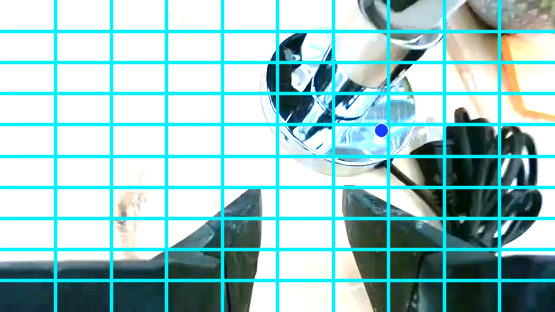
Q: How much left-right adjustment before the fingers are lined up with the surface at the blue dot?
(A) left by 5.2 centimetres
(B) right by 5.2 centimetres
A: (B)
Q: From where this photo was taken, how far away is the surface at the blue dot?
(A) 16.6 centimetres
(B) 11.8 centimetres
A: (A)
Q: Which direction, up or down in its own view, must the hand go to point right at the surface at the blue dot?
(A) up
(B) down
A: (A)
